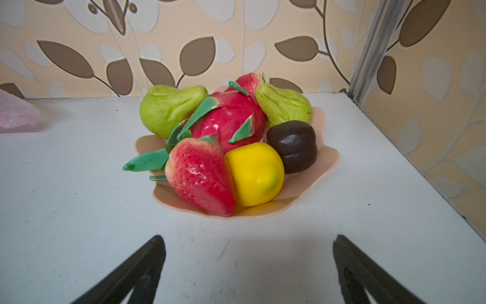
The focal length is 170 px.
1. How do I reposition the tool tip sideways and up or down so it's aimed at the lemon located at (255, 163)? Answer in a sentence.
In the wrist camera view, aligning the jaws with the lemon located at (255, 163) takes a move of 0.9 cm right and 0.6 cm up.
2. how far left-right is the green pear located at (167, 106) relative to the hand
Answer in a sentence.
The TCP must translate sideways to align with the green pear located at (167, 106), by 9.4 cm left.
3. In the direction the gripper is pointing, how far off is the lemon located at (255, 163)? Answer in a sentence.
The gripper's remaining advance to be level with the lemon located at (255, 163) is 7.7 cm.
